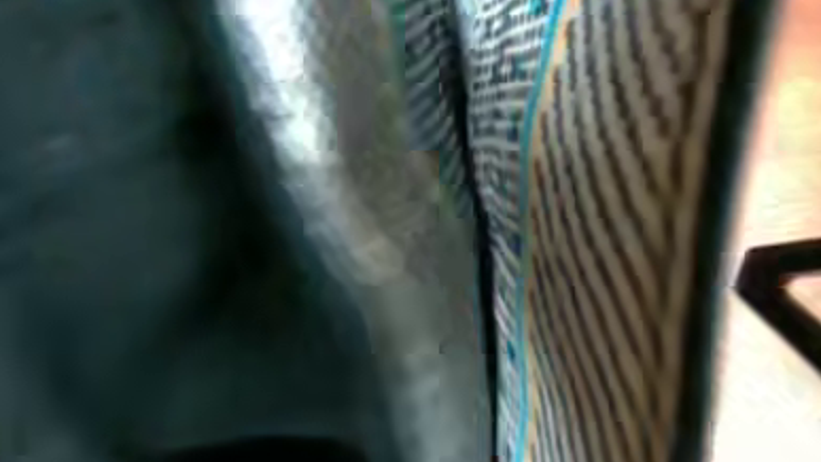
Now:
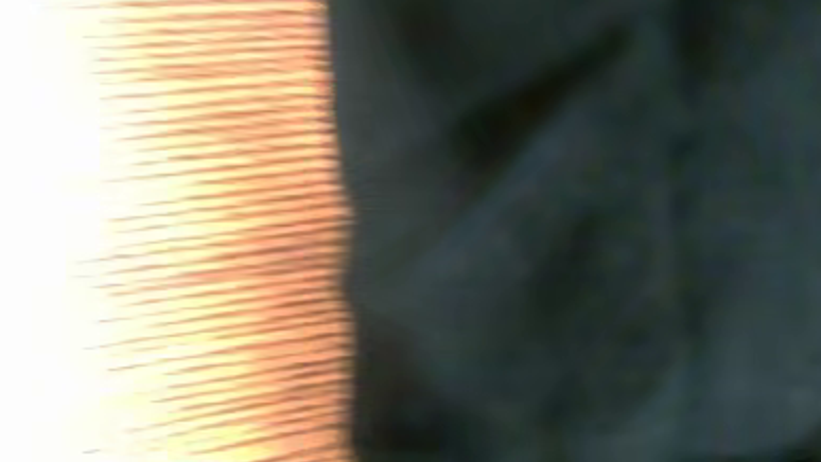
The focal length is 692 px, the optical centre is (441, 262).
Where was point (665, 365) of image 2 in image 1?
[186, 341]
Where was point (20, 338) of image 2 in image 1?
out of view
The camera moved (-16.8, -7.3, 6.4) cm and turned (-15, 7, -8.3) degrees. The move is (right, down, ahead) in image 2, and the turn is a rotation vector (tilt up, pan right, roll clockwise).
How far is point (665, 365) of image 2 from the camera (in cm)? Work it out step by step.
Match in image 1: (186, 341)
Lens distortion: small
Corrected for the turn = (186, 341) rotated by (15, -7, 8.3) degrees = (85, 111)
Shift in x = 85 - 665 = -580 px
Pixels from centre = 85 - 441 = -356 px
Depth = (focal length · move right - pixels from centre · move ahead) / shift = (692 · (-16.8) - (-356) · 6.4) / (-580) = (-11625.6 - (-2278.4)) / (-580) = -9347.2 / (-580) = 16.1 cm
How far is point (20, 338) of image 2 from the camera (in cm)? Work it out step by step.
Match in image 1: out of view, so can't triangulate
Estimated depth ≈ 11.5 cm
